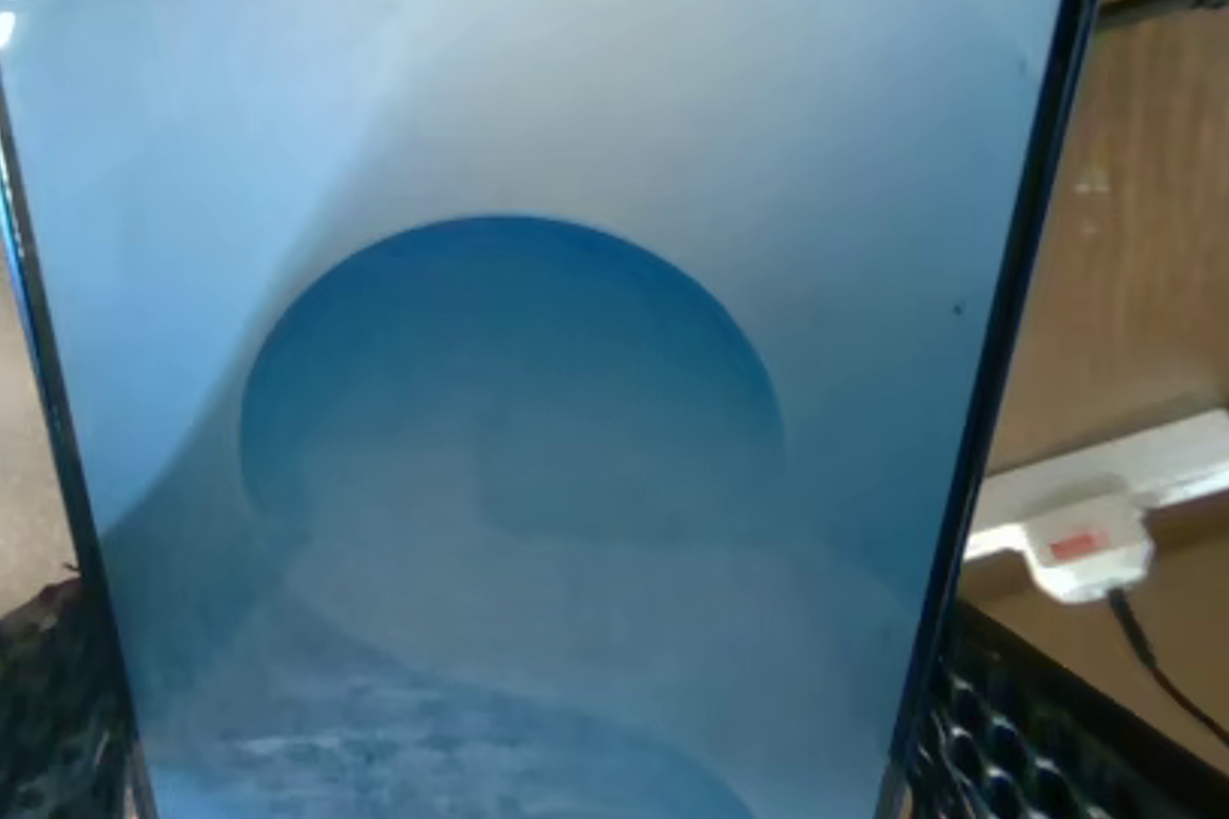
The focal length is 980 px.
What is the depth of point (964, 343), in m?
0.07
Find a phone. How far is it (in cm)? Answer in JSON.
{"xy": [520, 95], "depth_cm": 6.9}
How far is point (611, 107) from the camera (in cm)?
6.9
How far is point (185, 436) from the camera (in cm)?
8.1
